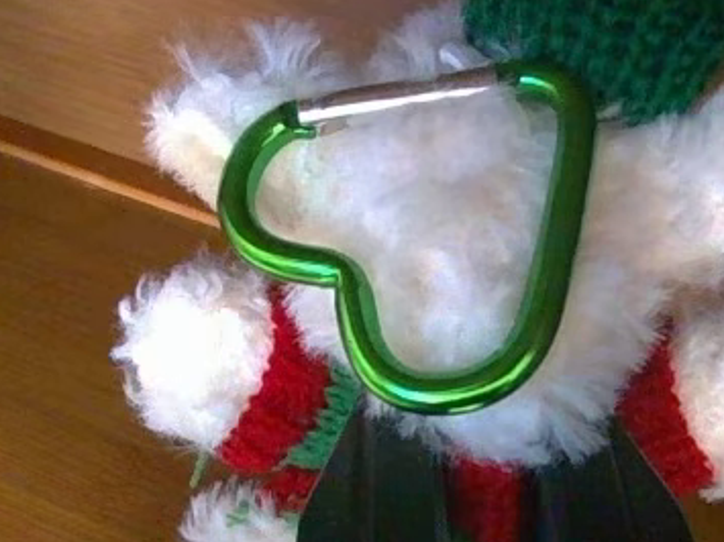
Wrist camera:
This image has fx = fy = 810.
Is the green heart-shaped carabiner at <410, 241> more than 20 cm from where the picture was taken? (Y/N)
N
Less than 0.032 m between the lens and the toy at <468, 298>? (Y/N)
N
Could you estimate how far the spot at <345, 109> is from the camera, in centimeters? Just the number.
8.6
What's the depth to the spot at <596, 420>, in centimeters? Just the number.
7.9
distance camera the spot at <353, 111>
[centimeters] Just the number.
8.5
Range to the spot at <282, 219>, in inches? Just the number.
3.5
